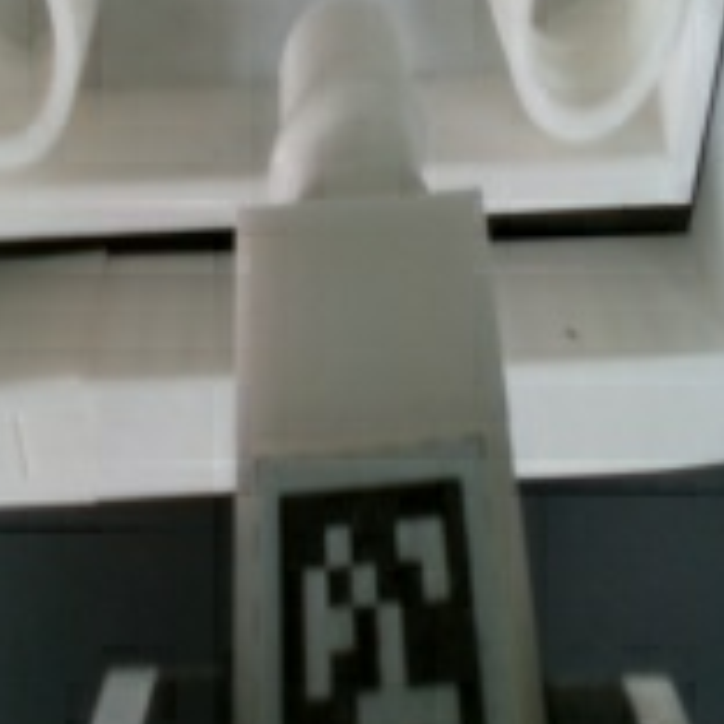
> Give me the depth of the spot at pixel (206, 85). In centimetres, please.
Roughly 16.8 cm from the viewpoint.
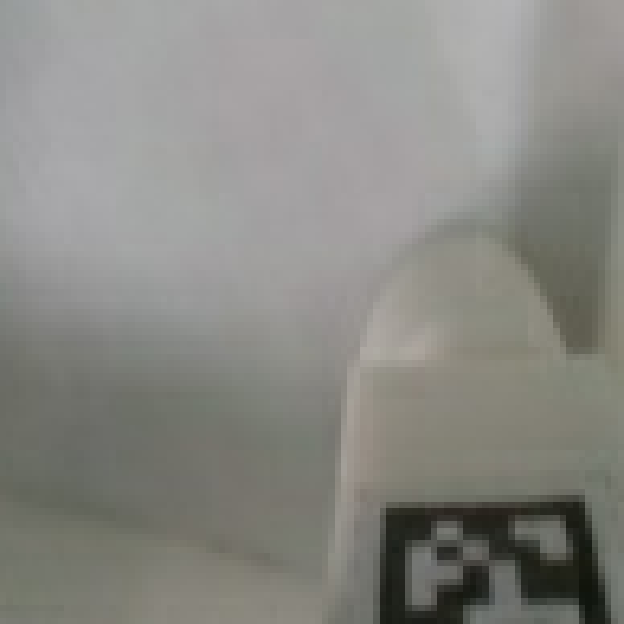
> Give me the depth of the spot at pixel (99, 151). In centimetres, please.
Roughly 15.5 cm from the viewpoint.
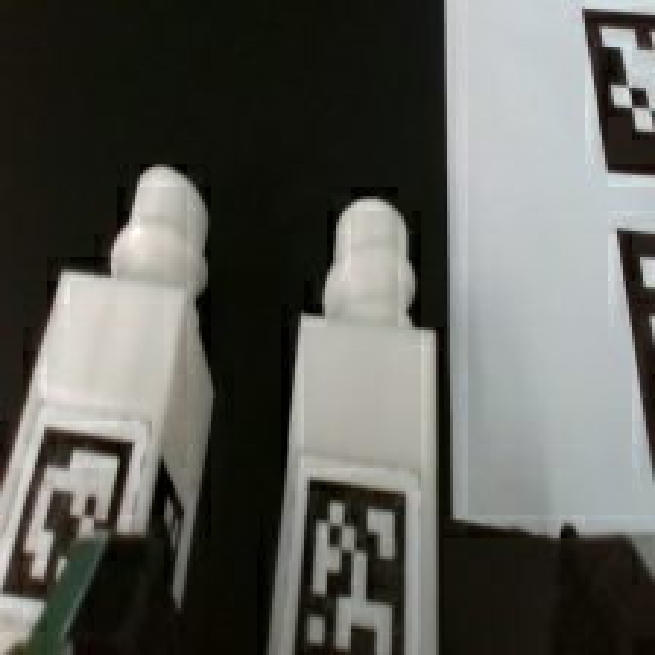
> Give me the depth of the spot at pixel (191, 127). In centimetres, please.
Roughly 16.6 cm from the viewpoint.
